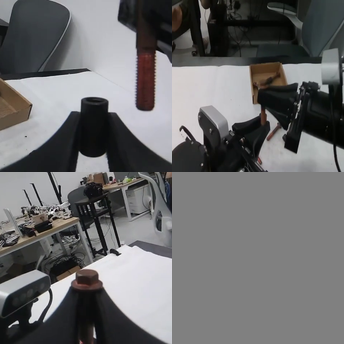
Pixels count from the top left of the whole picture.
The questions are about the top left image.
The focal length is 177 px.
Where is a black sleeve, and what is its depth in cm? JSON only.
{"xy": [94, 129], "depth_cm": 10.2}
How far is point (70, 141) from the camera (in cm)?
8.3
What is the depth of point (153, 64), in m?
0.081
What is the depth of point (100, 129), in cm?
10.3
